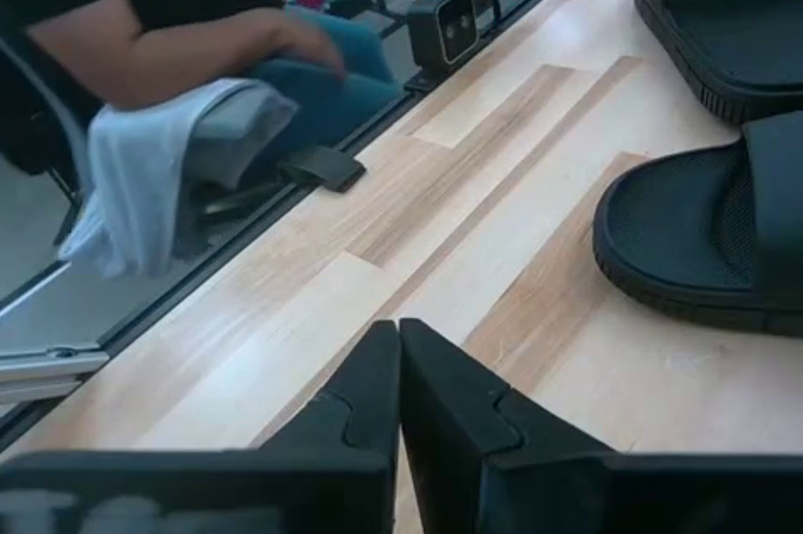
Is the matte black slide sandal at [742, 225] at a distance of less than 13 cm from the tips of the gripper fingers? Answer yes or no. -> no
